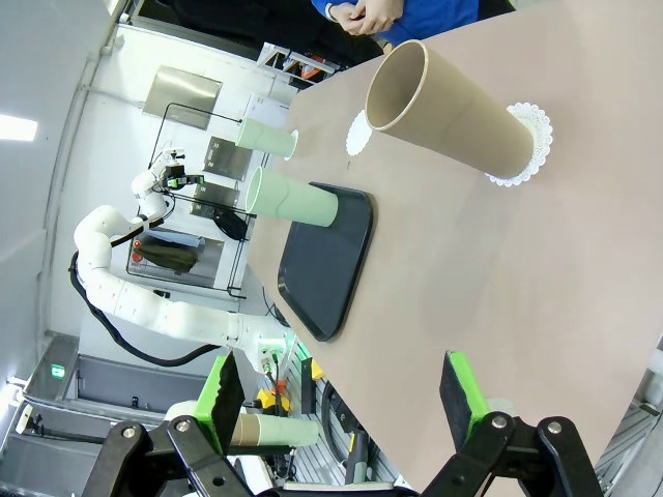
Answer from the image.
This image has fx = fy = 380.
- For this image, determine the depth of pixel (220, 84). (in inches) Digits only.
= 155.1
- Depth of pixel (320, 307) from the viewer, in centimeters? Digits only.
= 67.8
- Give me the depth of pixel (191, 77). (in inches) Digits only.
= 148.9
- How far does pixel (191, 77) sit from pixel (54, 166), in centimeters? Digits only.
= 184.2
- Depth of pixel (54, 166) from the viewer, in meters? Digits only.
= 3.067
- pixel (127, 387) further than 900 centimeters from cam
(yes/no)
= No.
